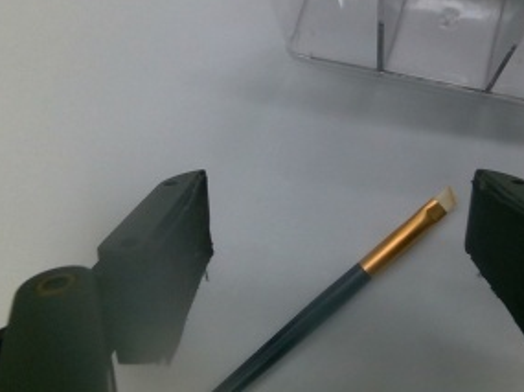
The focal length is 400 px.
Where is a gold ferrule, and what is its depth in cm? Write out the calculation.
Position in the image: (431, 212)
Edges: (366, 269), (440, 206)
Span in pixels = √((440 - 366)² + (269 - 206)²) = 97 px
Physical span ≈ 3.4 cm
Distance = focal length × physical span / span in pixels = 400 × 3.4 / 97 = 14.0 cm
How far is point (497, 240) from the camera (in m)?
0.086
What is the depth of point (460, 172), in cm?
14.6
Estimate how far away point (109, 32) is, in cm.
18.9
